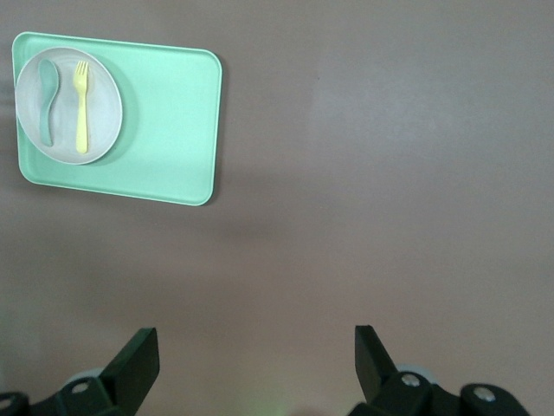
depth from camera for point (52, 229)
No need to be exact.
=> Around 26 in.
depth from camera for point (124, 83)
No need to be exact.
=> Around 23 in.
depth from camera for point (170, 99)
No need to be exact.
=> Around 23 in.
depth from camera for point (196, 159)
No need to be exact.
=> Around 23 in.
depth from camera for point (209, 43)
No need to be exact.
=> Around 22 in.
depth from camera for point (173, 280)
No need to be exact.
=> Around 26 in.
